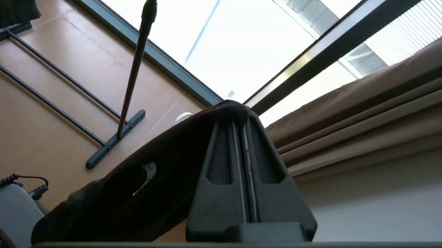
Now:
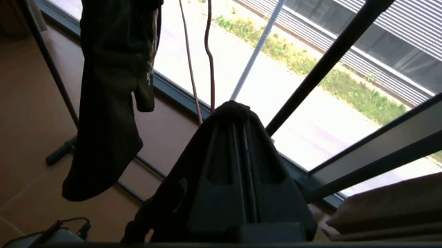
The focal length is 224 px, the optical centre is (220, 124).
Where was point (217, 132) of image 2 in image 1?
on the gripper
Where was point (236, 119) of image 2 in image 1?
on the gripper
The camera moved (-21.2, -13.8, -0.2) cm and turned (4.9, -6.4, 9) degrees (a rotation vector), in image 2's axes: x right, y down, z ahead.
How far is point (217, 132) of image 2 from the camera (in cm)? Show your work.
In image 1: it moves with the camera, so can't triangulate
Estimated depth ≈ 10.5 cm
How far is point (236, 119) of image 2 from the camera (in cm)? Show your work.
In image 1: it moves with the camera, so can't triangulate
Estimated depth ≈ 10.1 cm
